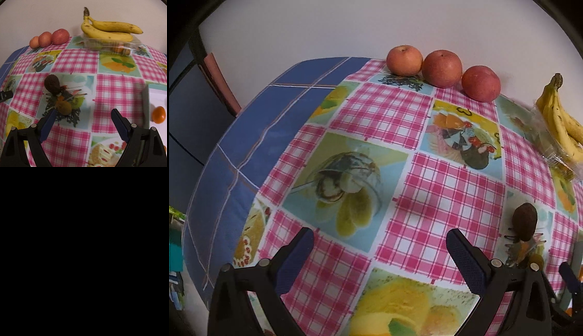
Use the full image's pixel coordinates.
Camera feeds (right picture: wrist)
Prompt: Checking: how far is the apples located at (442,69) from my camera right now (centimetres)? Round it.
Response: Estimated at 20 centimetres.

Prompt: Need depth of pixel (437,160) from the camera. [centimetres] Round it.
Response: Looks like 17 centimetres.

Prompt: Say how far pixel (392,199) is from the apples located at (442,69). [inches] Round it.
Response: Best guess: 9 inches.

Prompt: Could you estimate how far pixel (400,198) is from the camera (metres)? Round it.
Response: That's 0.16 metres.

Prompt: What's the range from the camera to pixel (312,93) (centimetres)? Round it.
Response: The camera is 25 centimetres from pixel (312,93).

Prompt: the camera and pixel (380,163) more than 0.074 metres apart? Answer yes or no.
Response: Yes

